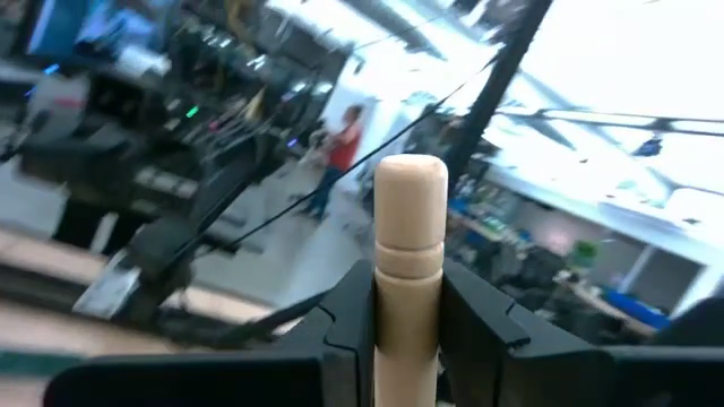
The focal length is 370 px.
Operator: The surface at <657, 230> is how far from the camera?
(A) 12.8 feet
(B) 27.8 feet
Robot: (A) 12.8 feet
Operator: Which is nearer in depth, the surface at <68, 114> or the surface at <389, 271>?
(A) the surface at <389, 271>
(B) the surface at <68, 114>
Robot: (A) the surface at <389, 271>
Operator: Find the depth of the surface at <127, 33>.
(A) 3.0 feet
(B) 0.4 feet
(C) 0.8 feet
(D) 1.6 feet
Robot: (A) 3.0 feet
